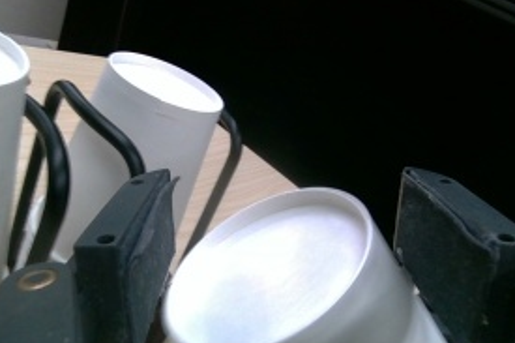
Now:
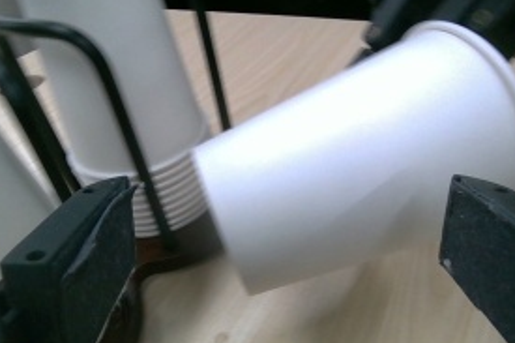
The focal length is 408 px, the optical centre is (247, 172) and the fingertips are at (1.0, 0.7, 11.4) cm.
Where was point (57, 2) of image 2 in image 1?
[133, 115]
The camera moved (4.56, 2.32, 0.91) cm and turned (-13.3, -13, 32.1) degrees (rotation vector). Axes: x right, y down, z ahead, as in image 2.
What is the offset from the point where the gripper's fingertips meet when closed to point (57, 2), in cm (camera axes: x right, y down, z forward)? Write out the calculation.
Match in image 1: (133, 115)
Lens distortion: small
With the camera's turn undone = (133, 115) rotated by (13.3, 13, -32.1) degrees = (183, 69)
Parallax in x = 183 − 57 = 126 px
Pixels from centre = 183 − 247 = -64 px
Depth = (focal length × move right − pixels from centre × move ahead) / parallax = (408 × 4.56 − (-64) × 0.91) / 126 = (1860.48 − (-58.24)) / 126 = 1918.72 / 126 = 15.2 cm
Right of the camera = (x − centre x) × depth / focal length = (57 − 247) × 15.2 / 408 = -7.1 cm
Down from the camera = (y − centre y) × depth / focal length = (2 − 172) × 15.2 / 408 = -6.3 cm
Offset = (right, down, depth) − fingertips = (-7.1, -6.3, 15.2) − (1.0, 0.7, 11.4) = (-8.1, -7.0, 3.8) cm
Between the fingers? no
